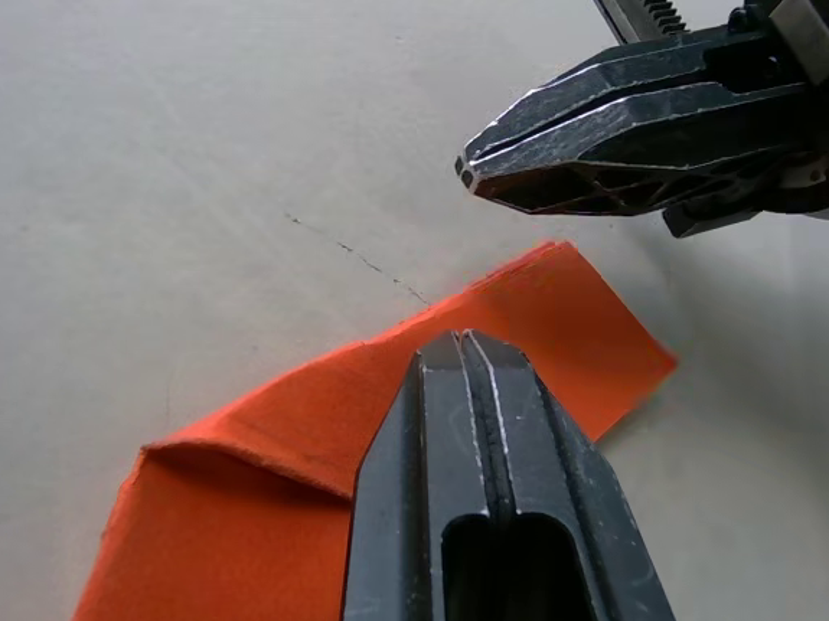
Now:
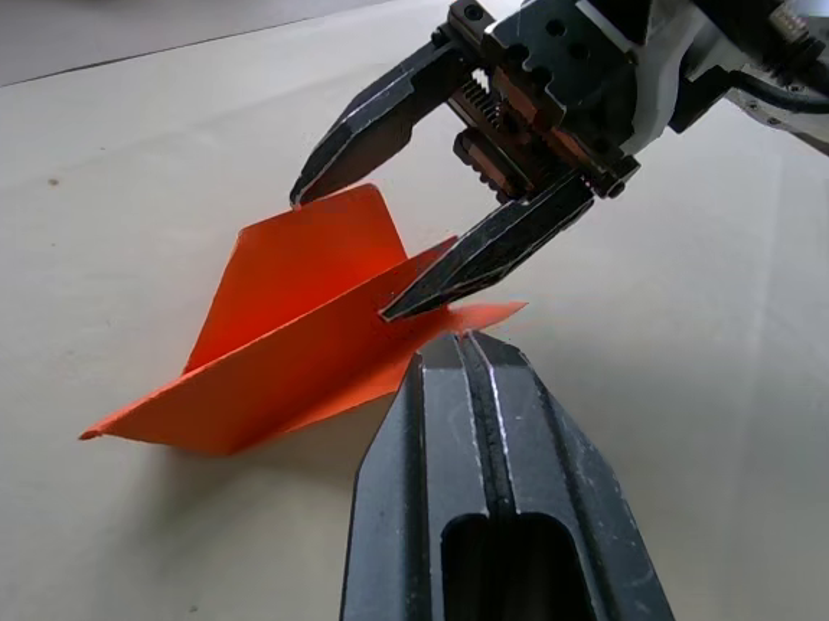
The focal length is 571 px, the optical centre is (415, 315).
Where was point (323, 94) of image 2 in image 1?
out of view
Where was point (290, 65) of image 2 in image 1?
out of view
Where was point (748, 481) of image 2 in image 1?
[826, 443]
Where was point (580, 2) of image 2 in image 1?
out of view
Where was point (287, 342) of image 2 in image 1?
moved
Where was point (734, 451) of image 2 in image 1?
[803, 399]
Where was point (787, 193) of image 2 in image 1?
hidden
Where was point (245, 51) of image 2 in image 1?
out of view
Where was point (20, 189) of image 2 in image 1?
out of view
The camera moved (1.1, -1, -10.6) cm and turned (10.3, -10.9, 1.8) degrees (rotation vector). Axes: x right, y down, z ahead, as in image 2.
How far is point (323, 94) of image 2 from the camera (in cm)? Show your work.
In image 1: out of view, so can't triangulate
Depth by eye ≈ 32.2 cm
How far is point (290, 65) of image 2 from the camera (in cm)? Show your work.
In image 1: out of view, so can't triangulate
Depth by eye ≈ 33.0 cm
